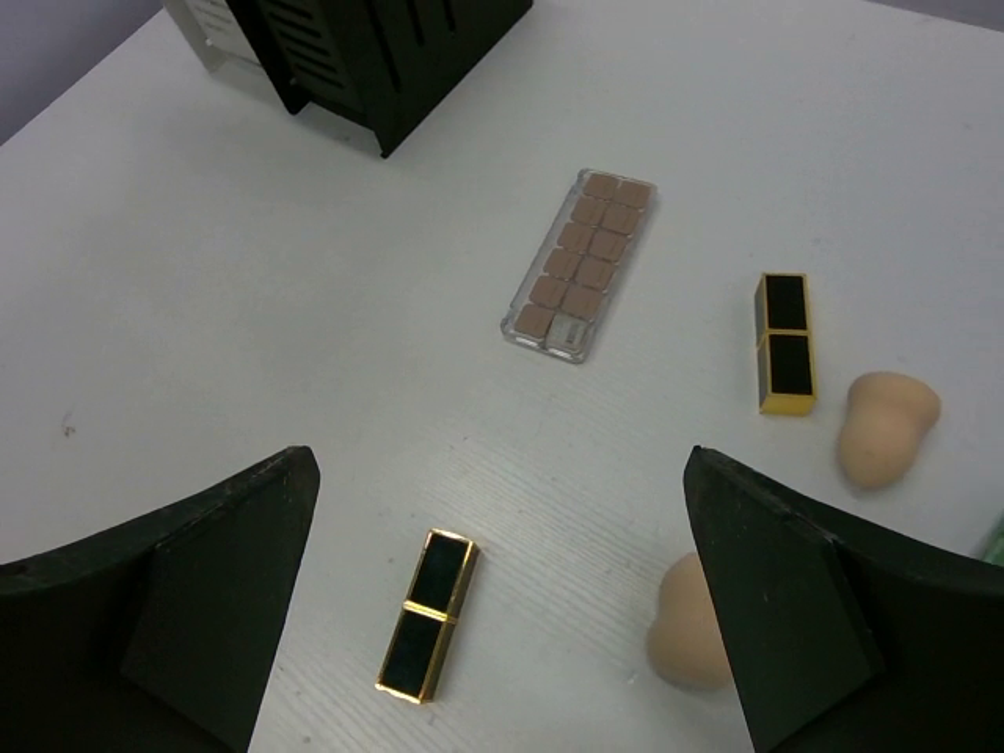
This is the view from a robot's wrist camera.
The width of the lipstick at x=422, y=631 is 0.025 meters.
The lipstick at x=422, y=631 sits 0.280 meters from the camera.
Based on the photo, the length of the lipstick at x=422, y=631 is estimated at 0.073 meters.
